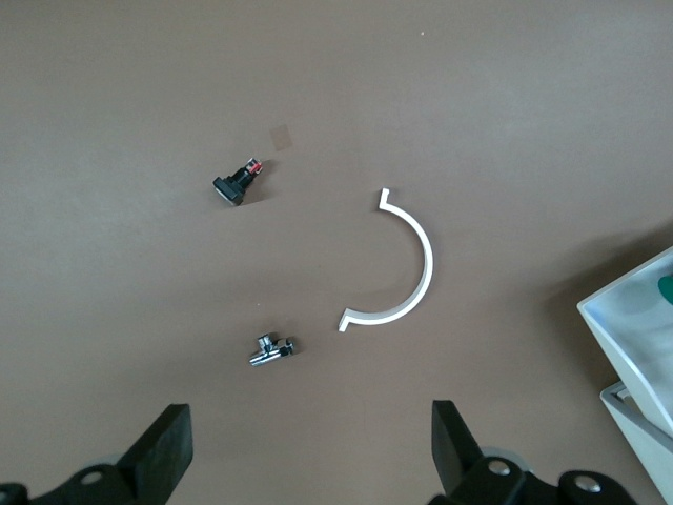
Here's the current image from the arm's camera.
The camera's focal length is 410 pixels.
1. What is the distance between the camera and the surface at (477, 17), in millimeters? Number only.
491
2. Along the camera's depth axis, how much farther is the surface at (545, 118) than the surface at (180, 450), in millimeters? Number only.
363
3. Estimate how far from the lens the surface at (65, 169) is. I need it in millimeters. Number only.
546
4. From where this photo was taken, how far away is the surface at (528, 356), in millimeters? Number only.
549
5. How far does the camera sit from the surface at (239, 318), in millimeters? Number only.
564
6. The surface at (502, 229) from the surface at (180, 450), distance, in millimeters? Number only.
479
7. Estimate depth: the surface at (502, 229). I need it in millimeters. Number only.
526
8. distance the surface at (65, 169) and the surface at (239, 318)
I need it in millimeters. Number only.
308
